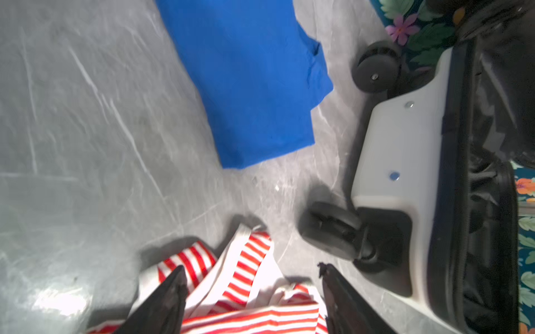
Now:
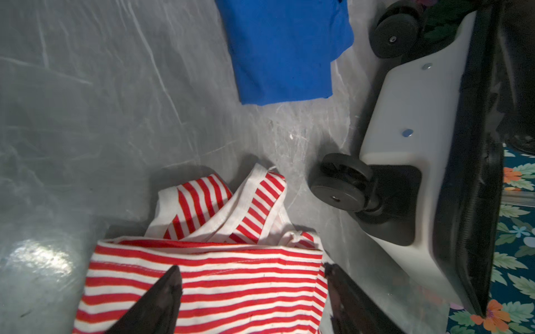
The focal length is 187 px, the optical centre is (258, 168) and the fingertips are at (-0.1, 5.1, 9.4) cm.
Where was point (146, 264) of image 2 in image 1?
out of view
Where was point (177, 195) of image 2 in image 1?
[157, 274]
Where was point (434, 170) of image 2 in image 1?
[423, 220]
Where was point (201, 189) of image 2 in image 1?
[183, 262]
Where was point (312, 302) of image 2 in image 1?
out of view
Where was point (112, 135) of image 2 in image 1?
[96, 223]
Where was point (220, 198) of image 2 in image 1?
[204, 267]
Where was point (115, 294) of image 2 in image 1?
out of view
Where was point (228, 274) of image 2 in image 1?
out of view
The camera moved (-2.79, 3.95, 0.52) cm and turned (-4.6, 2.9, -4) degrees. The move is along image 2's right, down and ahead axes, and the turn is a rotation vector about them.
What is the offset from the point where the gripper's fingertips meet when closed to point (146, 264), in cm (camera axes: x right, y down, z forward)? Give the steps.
In image 1: out of view, so can't triangulate
Estimated depth ≈ 13.0 cm
Right of the camera ≈ -7.7 cm
Down from the camera ≈ 6.2 cm
From the fingertips = (right, down, depth) - fingertips = (-7.7, 6.2, 13.0) - (-0.1, 5.1, 9.4) = (-7.6, 1.1, 3.6) cm
Between the fingers? no
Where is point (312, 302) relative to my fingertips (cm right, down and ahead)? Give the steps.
In image 1: out of view, so can't triangulate
Estimated depth ≈ 22.5 cm
Right of the camera ≈ 6.6 cm
Down from the camera ≈ 15.1 cm
From the fingertips = (right, down, depth) - fingertips = (6.6, 15.1, 22.5) - (-0.1, 5.1, 9.4) = (6.7, 10.0, 13.1) cm
Between the fingers? no
